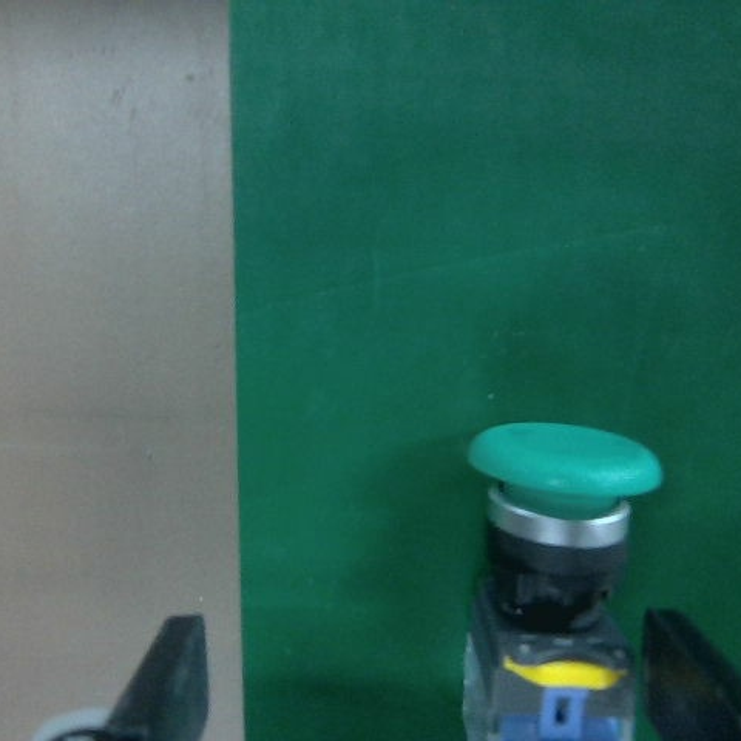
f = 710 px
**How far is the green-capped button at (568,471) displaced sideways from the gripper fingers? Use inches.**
1.1 to the right

